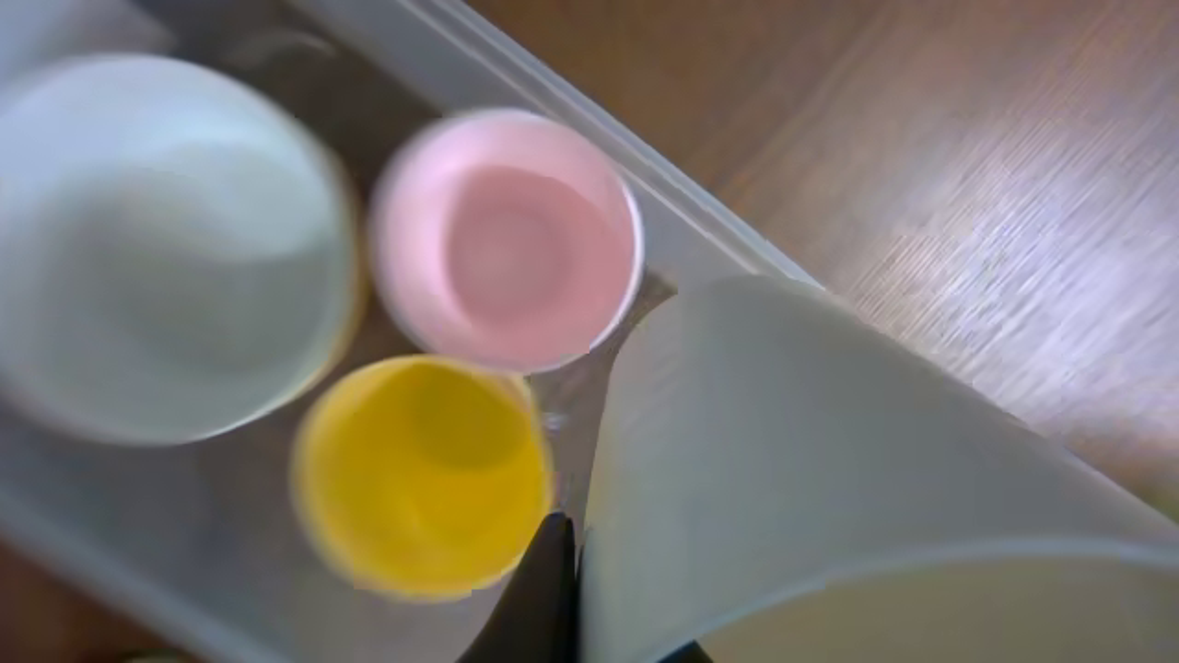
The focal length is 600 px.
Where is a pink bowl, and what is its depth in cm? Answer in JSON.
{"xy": [492, 306], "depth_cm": 18.8}
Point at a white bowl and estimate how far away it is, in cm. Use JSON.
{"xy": [181, 273], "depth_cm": 23.1}
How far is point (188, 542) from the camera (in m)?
0.272
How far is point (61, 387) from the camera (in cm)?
19.3
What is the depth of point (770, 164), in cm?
27.6
